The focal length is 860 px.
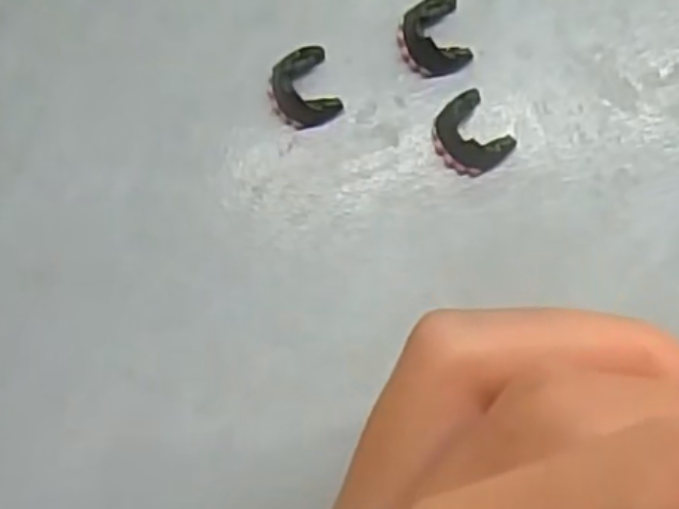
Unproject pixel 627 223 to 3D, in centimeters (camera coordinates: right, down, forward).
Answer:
(5.8, -0.6, 17.3)

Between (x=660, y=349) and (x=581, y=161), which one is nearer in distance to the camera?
(x=660, y=349)

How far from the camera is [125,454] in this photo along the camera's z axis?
178 millimetres

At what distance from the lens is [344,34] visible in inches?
7.24

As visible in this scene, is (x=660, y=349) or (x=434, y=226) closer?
(x=660, y=349)

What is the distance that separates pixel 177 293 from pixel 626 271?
0.303ft

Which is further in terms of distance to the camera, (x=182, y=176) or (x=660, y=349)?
(x=182, y=176)

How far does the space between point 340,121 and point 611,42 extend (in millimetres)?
59

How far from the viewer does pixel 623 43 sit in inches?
6.97

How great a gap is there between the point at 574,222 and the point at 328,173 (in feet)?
0.170

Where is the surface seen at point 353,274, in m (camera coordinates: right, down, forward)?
(0.003, 0.004, 0.178)

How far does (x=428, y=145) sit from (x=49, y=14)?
8.8 cm

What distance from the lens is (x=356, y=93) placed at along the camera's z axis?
0.598ft

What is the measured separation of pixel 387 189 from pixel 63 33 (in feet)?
0.261

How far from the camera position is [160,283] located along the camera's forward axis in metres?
0.183

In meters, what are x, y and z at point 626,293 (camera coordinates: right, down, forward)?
(0.058, 0.008, 0.172)

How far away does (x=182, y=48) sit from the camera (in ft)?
0.617

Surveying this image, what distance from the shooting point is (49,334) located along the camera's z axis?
0.185 meters

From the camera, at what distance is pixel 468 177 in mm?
178

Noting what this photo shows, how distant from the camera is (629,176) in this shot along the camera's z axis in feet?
0.571

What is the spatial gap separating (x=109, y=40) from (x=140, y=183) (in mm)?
32
